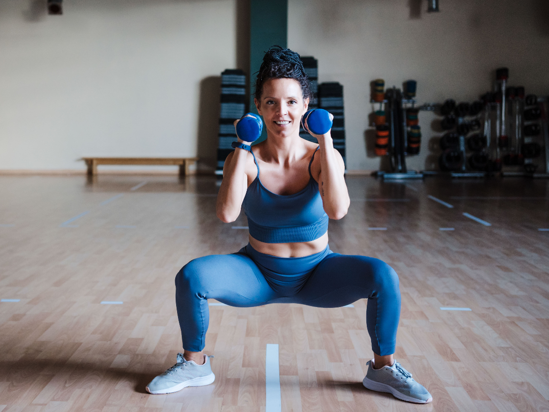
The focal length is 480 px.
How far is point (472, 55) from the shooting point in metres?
8.45

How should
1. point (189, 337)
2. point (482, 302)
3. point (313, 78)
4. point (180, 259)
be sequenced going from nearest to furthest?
1. point (189, 337)
2. point (482, 302)
3. point (180, 259)
4. point (313, 78)

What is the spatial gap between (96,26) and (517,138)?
24.8 ft

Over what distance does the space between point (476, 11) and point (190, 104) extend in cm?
519

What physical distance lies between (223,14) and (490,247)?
6519mm

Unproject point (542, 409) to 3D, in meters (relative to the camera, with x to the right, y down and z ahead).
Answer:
(0.82, 0.62, 1.48)

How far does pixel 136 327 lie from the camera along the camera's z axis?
214cm

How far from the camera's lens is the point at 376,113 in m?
8.50

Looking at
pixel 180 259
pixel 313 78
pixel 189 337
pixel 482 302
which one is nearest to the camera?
pixel 189 337

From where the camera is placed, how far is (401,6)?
835 centimetres

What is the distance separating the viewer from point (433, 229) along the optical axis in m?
4.17

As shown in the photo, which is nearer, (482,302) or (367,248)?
(482,302)

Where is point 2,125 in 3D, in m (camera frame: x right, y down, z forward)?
(-4.81, -1.42, 8.55)

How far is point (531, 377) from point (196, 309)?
3.86ft

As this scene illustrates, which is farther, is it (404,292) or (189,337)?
(404,292)

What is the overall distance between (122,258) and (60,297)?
0.76 meters

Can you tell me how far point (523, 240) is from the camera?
3.72 metres

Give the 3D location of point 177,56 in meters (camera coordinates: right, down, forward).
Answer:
(-1.69, -2.63, 8.48)

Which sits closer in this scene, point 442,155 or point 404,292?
point 404,292

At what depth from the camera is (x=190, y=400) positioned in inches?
61.6

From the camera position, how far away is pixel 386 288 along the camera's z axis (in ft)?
4.88

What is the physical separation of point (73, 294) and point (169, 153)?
6.34m

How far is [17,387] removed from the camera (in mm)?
1611
